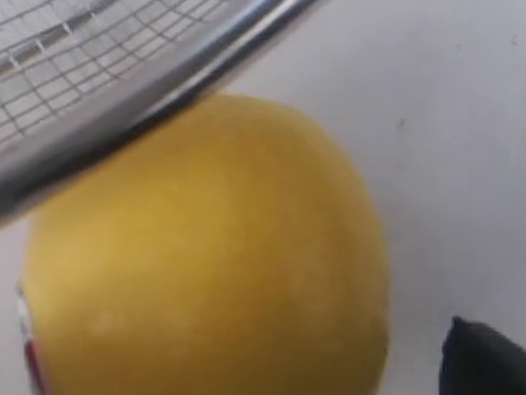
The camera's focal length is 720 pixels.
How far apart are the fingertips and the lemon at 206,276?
Something like 3.4 centimetres.
